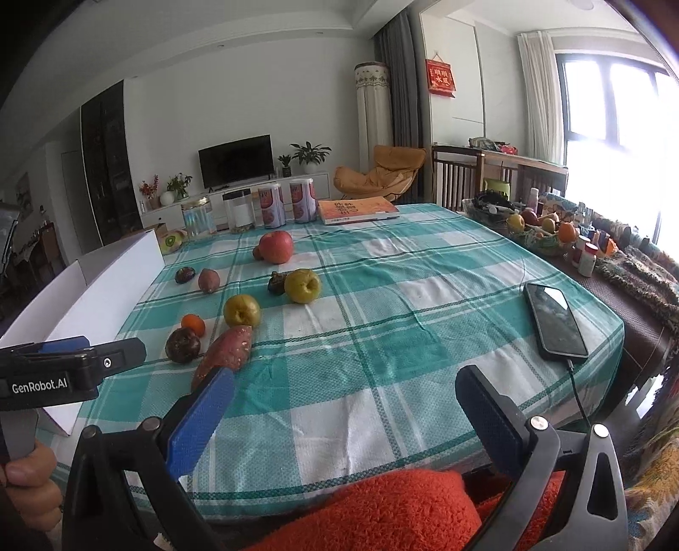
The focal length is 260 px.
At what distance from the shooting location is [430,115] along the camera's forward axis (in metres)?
2.026

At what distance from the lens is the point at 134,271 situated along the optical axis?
39.8 centimetres

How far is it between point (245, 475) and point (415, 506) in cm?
13.2

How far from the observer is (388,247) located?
508 millimetres

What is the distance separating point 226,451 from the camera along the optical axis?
17.7 centimetres

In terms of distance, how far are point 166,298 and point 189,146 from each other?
9.638ft

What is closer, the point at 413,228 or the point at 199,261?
the point at 199,261

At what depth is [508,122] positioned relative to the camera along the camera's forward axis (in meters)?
2.181

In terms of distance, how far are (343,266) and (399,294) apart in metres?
0.128

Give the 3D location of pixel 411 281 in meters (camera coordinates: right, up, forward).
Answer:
(0.105, 0.016, 0.396)

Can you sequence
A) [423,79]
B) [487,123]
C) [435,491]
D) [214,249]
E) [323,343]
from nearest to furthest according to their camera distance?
1. [435,491]
2. [323,343]
3. [214,249]
4. [423,79]
5. [487,123]

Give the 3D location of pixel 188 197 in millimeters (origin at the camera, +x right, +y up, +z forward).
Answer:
(-1843, 1122, 2557)

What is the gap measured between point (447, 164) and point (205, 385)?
8.308 feet

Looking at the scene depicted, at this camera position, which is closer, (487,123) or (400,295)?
(400,295)

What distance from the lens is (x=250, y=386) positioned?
0.788ft

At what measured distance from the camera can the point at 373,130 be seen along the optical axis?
2456 mm

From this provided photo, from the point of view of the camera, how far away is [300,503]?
145 millimetres
